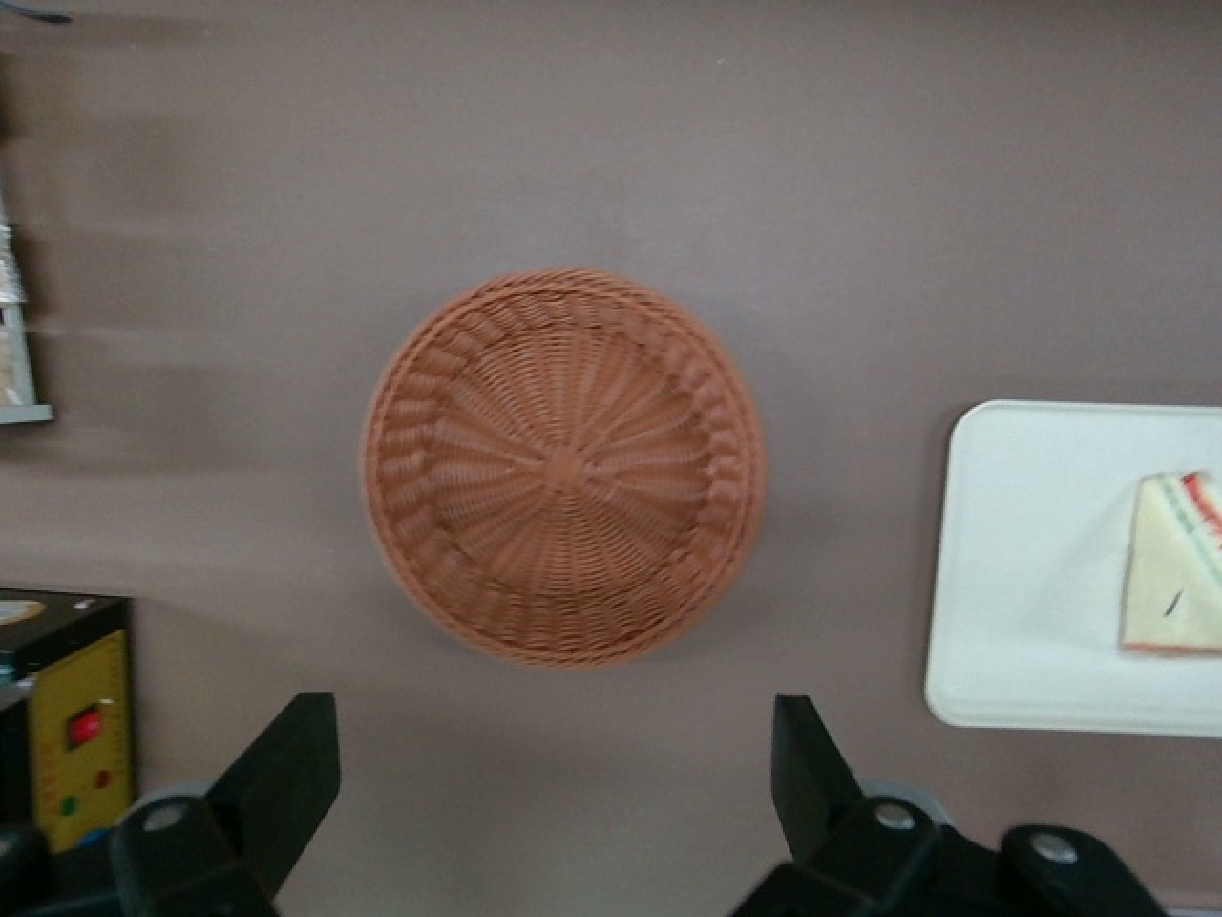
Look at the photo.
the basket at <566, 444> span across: 29 cm
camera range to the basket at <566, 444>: 58 cm
